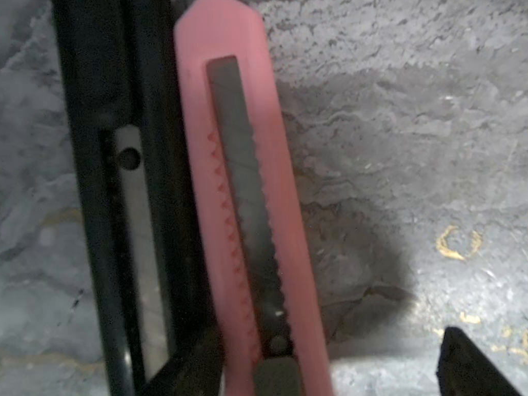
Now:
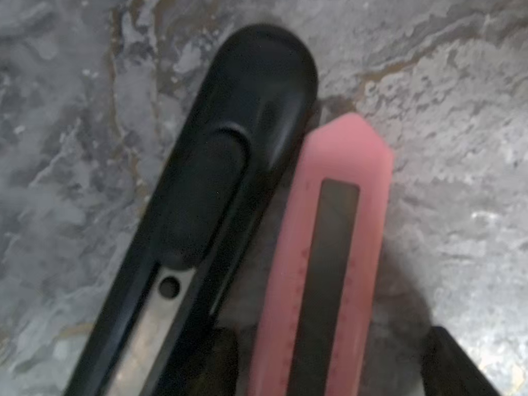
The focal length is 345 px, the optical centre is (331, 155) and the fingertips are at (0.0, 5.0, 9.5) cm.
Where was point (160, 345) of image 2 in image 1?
[150, 219]
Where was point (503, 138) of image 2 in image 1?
[467, 26]
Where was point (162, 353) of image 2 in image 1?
[154, 227]
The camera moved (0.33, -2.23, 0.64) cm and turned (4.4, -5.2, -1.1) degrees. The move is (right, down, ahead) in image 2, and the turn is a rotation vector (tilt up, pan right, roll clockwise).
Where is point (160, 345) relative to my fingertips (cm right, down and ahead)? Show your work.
Same point in image 1: (150, 219)
Lens distortion: small
Without the rotation = (150, 219) rotated by (-4.4, 5.2, 1.1) degrees = (184, 240)
Shift in y = 240 - 345 = -105 px
Pixels from centre = 240 - 155 = 85 px
Depth = (focal length * move down - pixels from centre * move ahead) / shift = (345 * (-2.23) - 85 * 0.64) / (-105) = (-769.35 - 54.4) / (-105) = -823.75 / (-105) = 7.8 cm
Right of the camera: about -3.9 cm
Down from the camera: about 4.1 cm
From the fingertips = (right, down, depth) - fingertips = (-3.9, 4.1, 7.8) - (0.0, 5.0, 9.5) = (-3.9, -0.9, -1.7) cm
Would the fingertips close on that exact spot? maybe
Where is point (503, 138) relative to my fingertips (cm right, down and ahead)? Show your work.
Same point in image 1: (467, 26)
Lens distortion: small
Without the rotation = (467, 26) rotated by (-4.4, 5.2, 1.1) degrees = (503, 54)
Shift in y = 54 - 138 = -84 px
Pixels from centre = 54 - 155 = -101 px
Depth = (focal length * move down - pixels from centre * move ahead) / shift = (345 * (-2.23) - (-101) * 0.64) / (-84) = (-769.35 - (-64.64)) / (-84) = -704.71 / (-84) = 8.4 cm
Right of the camera = (x - centre x) * depth / focal length = (503 - 331) * 8.4 / 345 = 4.2 cm
Down from the camera = (y - centre y) * depth / focal length = (138 - 155) * 8.4 / 345 = -0.4 cm
From the fingertips = (right, down, depth) - fingertips = (4.2, -0.4, 8.4) - (0.0, 5.0, 9.5) = (4.2, -5.4, -1.1) cm
Would the fingertips close on that exact spot? no
